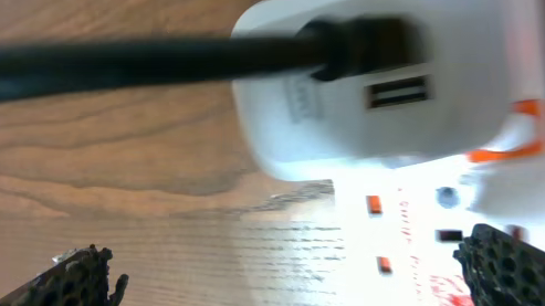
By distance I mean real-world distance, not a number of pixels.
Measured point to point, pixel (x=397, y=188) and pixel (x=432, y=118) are 1.8 in apart.
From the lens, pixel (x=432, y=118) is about 3.0 in away.
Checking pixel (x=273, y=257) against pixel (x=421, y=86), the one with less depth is pixel (x=421, y=86).
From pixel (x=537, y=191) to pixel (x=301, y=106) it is 3.0 in.
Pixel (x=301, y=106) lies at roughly 3.4 in from the camera.
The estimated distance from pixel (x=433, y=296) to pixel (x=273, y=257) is 3.1 in.
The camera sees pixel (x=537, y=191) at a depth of 4.1 in.
